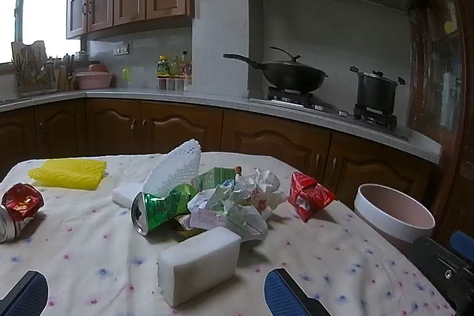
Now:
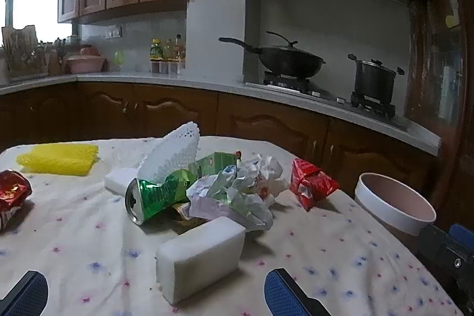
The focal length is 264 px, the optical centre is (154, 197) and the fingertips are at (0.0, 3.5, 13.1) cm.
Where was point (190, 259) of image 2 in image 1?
[188, 264]
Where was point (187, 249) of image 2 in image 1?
[185, 255]
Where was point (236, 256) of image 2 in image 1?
[233, 263]
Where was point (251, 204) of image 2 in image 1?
[247, 215]
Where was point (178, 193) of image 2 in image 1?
[180, 206]
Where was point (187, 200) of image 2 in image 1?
[188, 212]
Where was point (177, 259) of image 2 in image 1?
[176, 264]
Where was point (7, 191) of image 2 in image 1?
[20, 203]
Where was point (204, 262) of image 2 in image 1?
[202, 268]
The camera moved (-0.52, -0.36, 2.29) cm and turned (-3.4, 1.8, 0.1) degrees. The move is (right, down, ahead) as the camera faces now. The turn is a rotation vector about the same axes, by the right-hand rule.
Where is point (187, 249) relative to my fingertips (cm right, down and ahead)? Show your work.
Match in image 1: (185, 255)
Lens distortion: too large to triangulate
Estimated depth ≈ 19.4 cm
Right of the camera = (x - centre x) × depth / focal length = (187 - 154) × 19.4 / 264 = 2.4 cm
Down from the camera = (y - centre y) × depth / focal length = (249 - 197) × 19.4 / 264 = 3.8 cm
From the fingertips = (right, down, depth) - fingertips = (2.4, 3.8, 19.4) - (0.0, 3.5, 13.1) = (2.4, 0.3, 6.3) cm
Between the fingers? no
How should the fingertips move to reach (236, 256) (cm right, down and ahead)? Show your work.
Match in image 1: (233, 263)
Lens distortion: small
Without the rotation = (233, 263) rotated by (3.4, -1.8, -0.1) degrees = (223, 246)
Disparity in x = 223 - 236 = -13 px
Pixels from centre = 223 - 154 = 69 px
Depth = (focal length × move right - pixels from centre × move ahead) / disparity = (264 × (-0.52) - 69 × 2.29) / (-13) = (-137.28 - 158.01) / (-13) = -295.29 / (-13) = 22.7 cm
Right of the camera ≈ 7.5 cm
Down from the camera ≈ 5.4 cm
From the fingertips = (right, down, depth) - fingertips = (7.5, 5.4, 22.7) - (0.0, 3.5, 13.1) = (7.5, 1.9, 9.6) cm
Between the fingers? no
